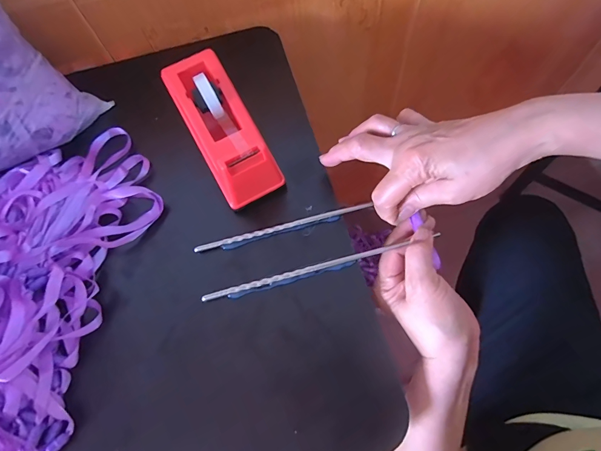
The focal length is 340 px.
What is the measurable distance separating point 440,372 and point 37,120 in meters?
0.462

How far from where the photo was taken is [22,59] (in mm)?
359

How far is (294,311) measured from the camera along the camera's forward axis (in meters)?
0.300

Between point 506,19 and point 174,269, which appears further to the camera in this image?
point 506,19

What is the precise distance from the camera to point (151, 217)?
347 mm

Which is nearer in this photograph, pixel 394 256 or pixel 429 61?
pixel 394 256

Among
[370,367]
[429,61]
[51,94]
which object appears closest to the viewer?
[370,367]

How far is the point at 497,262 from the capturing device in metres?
0.582

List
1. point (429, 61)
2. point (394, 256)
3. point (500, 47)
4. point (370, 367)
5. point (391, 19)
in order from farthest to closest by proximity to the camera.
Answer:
point (500, 47), point (429, 61), point (391, 19), point (394, 256), point (370, 367)

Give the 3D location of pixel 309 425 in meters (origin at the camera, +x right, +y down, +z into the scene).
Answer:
(0.007, 0.156, 0.269)

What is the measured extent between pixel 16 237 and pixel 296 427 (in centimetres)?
30.4

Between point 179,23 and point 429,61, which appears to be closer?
point 179,23

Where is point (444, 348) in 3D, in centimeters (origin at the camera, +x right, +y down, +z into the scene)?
(11.3, 9.7, 27.1)

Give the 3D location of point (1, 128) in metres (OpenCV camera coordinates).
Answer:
(-0.297, -0.096, 0.342)

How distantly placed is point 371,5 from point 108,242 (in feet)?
1.583

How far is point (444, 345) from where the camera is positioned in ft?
0.888

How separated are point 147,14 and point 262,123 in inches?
8.88

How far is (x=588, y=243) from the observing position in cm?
115.8

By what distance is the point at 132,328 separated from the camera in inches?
12.11

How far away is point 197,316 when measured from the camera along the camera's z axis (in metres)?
0.303

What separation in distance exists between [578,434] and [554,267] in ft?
1.082

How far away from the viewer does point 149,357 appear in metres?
0.298

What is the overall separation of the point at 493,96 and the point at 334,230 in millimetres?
675
